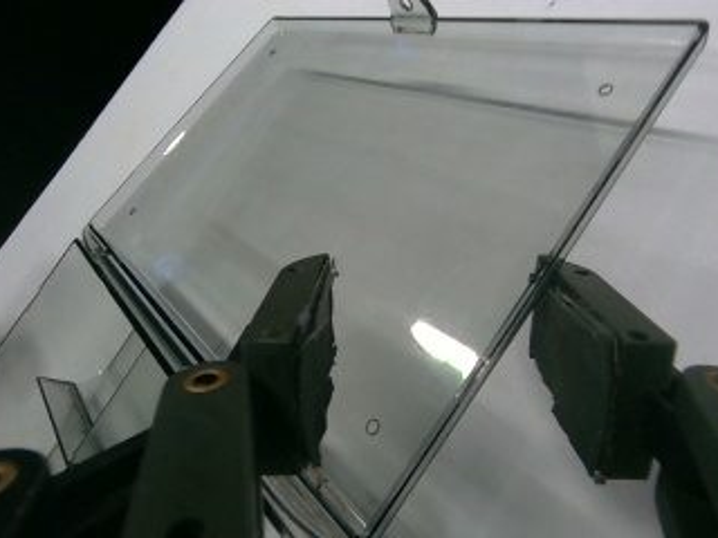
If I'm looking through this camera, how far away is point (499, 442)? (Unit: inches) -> 4.6 inches
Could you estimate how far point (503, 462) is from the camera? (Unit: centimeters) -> 11.4 centimeters
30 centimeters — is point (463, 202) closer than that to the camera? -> yes
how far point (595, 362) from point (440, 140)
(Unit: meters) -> 0.114 meters
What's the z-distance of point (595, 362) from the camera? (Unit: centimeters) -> 6.9 centimeters
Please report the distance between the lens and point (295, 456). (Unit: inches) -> 2.9 inches
